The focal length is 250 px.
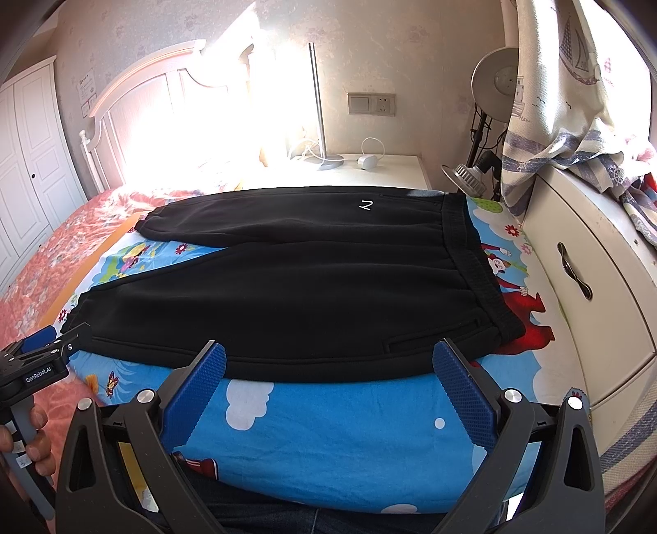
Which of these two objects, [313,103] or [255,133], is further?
[255,133]

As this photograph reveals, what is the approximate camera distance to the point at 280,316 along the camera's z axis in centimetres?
31.1

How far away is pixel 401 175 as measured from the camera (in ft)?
2.338

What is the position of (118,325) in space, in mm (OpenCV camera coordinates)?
(-376, 92, 322)

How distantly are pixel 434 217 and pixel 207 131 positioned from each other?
0.983 metres

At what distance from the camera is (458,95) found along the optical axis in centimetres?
64.9

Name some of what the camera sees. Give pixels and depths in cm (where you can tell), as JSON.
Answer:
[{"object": "grey round desk lamp", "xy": [493, 82]}, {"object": "white bedside table", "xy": [370, 169], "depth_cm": 76.1}, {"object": "cream drawer cabinet", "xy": [583, 288]}]

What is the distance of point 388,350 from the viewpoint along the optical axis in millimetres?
270

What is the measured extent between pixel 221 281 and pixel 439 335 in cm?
31.8

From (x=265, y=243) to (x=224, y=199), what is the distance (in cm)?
29.0

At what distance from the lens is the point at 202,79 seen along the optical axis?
0.700 meters

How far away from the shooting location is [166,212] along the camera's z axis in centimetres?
63.6

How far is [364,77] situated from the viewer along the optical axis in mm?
685

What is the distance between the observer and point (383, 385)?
252 mm

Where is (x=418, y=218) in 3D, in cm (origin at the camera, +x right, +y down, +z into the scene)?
(16.0, -10.0, 43.8)

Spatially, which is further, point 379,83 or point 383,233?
point 379,83

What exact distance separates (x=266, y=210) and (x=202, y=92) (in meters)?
0.754
